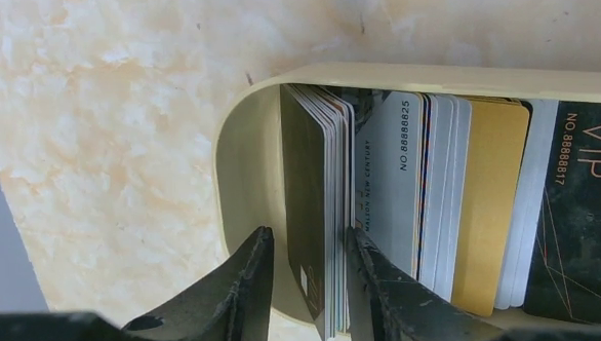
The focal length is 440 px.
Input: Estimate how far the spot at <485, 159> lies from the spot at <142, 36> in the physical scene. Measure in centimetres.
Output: Somewhere around 16.4 cm.
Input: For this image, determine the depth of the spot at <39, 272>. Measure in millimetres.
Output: Around 328 mm.
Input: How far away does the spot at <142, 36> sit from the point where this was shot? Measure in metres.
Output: It's about 0.213 m away.
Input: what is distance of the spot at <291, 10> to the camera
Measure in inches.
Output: 7.0 in, roughly.
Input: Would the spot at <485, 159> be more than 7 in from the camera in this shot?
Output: Nope
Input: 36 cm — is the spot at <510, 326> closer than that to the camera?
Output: Yep
